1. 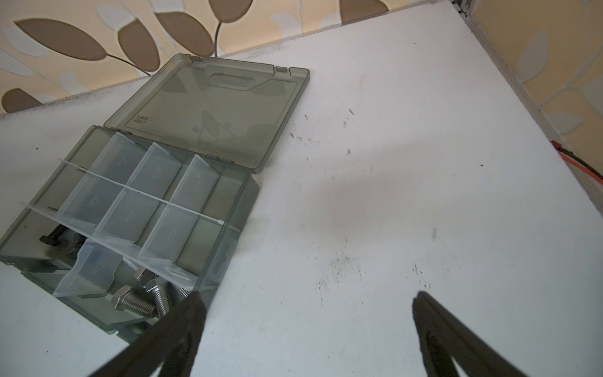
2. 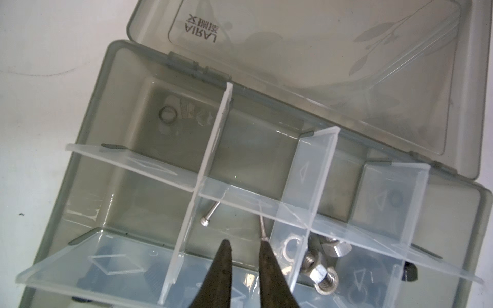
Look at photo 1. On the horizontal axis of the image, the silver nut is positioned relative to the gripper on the left.
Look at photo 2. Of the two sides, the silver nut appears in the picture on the right.
